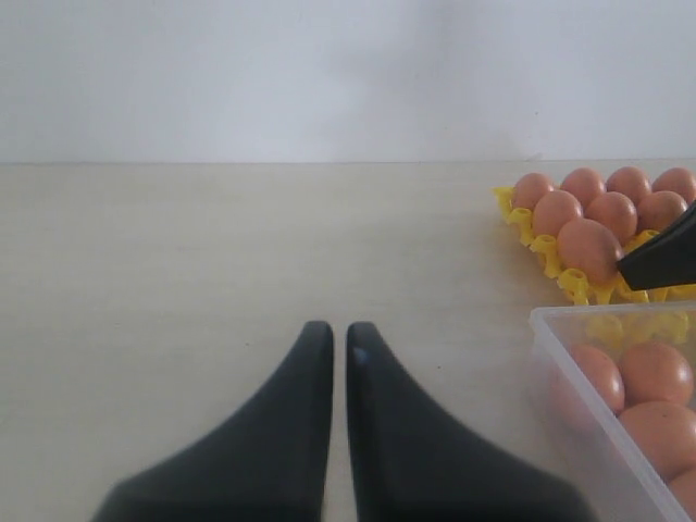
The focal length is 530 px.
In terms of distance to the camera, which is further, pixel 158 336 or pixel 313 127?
pixel 313 127

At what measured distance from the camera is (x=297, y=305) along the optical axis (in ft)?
1.42

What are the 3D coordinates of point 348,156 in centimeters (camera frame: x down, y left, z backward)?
(-10.4, -0.3, -68.7)

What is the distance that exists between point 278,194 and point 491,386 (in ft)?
1.09

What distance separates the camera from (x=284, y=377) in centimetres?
8.8

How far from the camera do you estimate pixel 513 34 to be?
2.054 ft

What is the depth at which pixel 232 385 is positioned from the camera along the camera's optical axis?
0.36 m

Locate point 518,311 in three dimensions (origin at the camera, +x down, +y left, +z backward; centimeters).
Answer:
(6.0, -13.8, -43.1)

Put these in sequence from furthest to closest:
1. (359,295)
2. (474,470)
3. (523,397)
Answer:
(359,295) → (523,397) → (474,470)

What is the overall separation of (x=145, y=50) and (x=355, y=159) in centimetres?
27.3

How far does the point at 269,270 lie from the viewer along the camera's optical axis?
473mm

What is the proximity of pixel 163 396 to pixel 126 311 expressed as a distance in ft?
0.32

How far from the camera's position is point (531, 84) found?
667 millimetres

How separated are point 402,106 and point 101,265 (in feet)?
1.27

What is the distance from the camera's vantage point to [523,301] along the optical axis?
44.2 cm

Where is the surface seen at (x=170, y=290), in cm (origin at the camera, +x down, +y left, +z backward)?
(4.5, 14.6, -44.7)

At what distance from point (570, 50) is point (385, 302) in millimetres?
422

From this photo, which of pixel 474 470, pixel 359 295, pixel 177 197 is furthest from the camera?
pixel 177 197

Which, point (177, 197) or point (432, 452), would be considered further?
point (177, 197)

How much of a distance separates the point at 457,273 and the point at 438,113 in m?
0.27

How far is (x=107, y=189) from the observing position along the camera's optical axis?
23.55 inches

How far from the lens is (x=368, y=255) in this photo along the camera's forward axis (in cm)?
49.7
